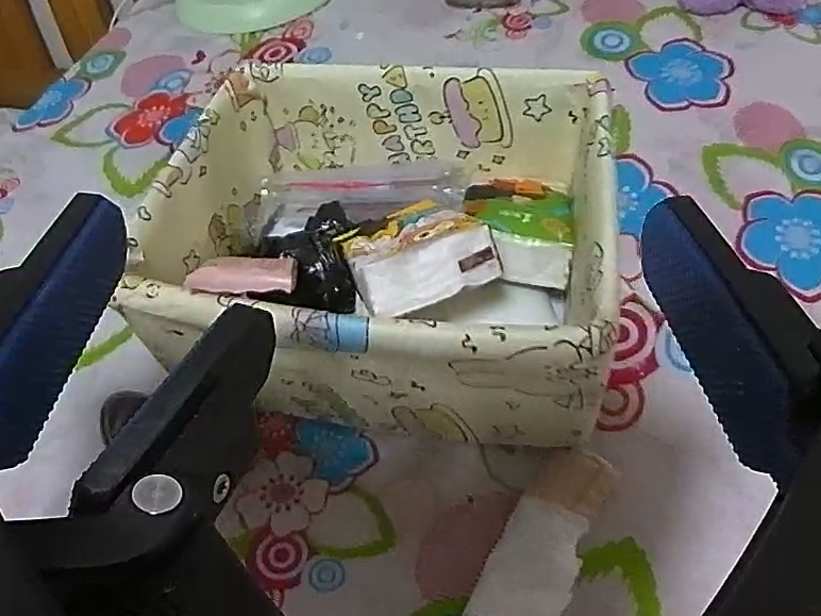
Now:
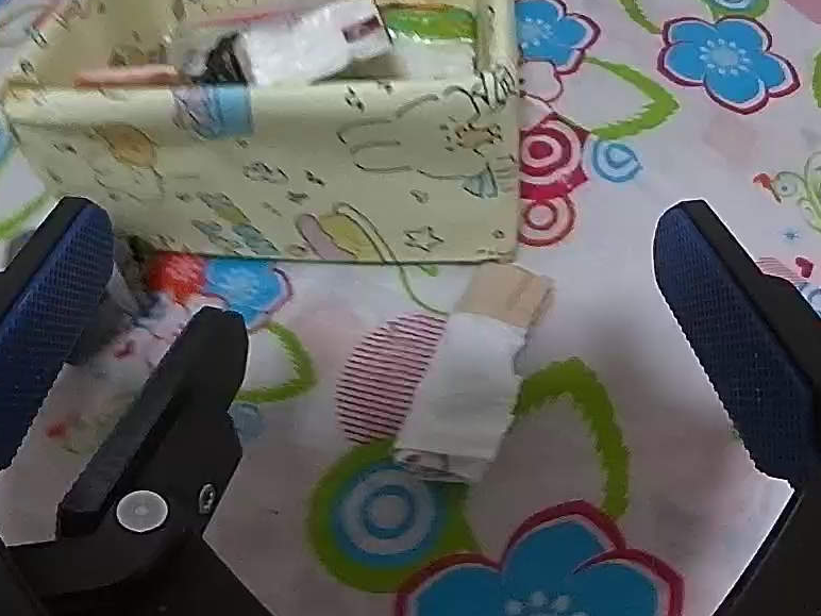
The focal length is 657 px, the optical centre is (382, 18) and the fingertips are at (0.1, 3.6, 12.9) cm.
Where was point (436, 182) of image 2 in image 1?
[529, 397]
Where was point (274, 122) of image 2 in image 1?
[390, 351]
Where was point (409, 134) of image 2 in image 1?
[515, 369]
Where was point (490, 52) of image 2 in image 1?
[597, 299]
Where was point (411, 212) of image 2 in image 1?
[501, 413]
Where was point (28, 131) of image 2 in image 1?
[137, 315]
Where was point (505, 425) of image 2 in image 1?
[564, 603]
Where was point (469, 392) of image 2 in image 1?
[535, 570]
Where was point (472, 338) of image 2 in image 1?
[543, 522]
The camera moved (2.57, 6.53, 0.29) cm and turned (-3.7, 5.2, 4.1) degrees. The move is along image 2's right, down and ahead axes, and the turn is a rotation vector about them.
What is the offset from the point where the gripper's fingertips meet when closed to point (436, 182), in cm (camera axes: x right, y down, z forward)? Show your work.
Same point in image 1: (529, 397)
Lens distortion: too large to triangulate
Estimated depth ≈ 21.5 cm
Right of the camera = (x - centre x) * depth / focal length = (436 - 382) * 21.5 / 657 = 1.8 cm
Down from the camera = (y - centre y) * depth / focal length = (182 - 18) * 21.5 / 657 = 5.4 cm
From the fingertips = (right, down, depth) - fingertips = (1.8, 5.4, 21.5) - (0.1, 3.6, 12.9) = (1.7, 1.8, 8.6) cm
Between the fingers? no
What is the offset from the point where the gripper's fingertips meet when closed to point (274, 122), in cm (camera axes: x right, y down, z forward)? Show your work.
Same point in image 1: (390, 351)
Lens distortion: too large to triangulate
Estimated depth ≈ 20.3 cm
Right of the camera = (x - centre x) * depth / focal length = (274 - 382) * 20.3 / 657 = -3.3 cm
Down from the camera = (y - centre y) * depth / focal length = (122 - 18) * 20.3 / 657 = 3.2 cm
From the fingertips = (right, down, depth) - fingertips = (-3.3, 3.2, 20.3) - (0.1, 3.6, 12.9) = (-3.4, -0.4, 7.4) cm
Between the fingers? no
